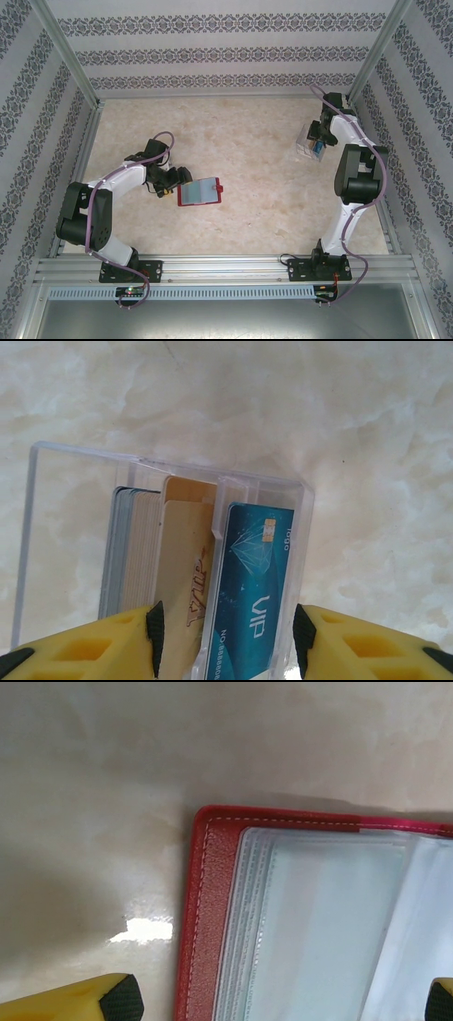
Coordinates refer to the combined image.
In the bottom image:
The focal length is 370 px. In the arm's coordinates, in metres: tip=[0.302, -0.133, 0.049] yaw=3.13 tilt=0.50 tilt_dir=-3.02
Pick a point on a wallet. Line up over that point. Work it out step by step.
Wallet: at (198, 941)
Where the gripper would land: (243, 941)
Offset right in the image ~ -0.013 m
Offset up in the image ~ 0.002 m
Image right, in the arm's axes = (cos(yaw), sin(yaw)) = (cos(3.13), sin(3.13)) = (-1.000, 0.012)
Image up, in the arm's axes = (-sin(yaw), cos(yaw)) = (-0.012, -1.000)
Move = offset right * image right + offset up * image up = -0.013 * (-1.000, 0.012) + 0.002 * (-0.012, -1.000) = (0.013, -0.002) m
Target = tip + move = (0.302, -0.133) + (0.013, -0.002) = (0.315, -0.135) m
Distance to move = sqrt(0.013**2 + (-0.002)**2) = 0.013 m
Lined up before the move (within 0.02 m)? 0.013 < 0.02, so yes
